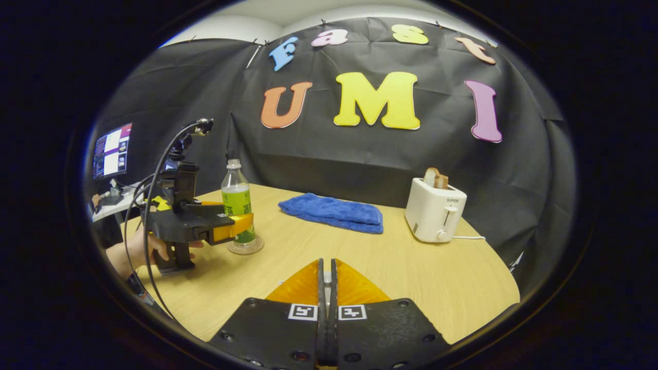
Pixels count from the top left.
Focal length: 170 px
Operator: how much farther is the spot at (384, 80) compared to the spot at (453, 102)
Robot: 4.5 in.
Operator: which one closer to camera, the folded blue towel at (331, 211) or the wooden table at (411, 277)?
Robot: The wooden table.
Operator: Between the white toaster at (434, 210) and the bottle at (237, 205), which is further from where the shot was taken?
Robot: The white toaster.
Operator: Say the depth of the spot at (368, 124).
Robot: 23.7 in.
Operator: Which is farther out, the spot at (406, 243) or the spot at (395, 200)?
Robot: The spot at (395, 200).
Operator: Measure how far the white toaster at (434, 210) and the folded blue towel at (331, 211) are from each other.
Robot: 12.5 in.
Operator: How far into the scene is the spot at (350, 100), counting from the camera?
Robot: 23.9 in.
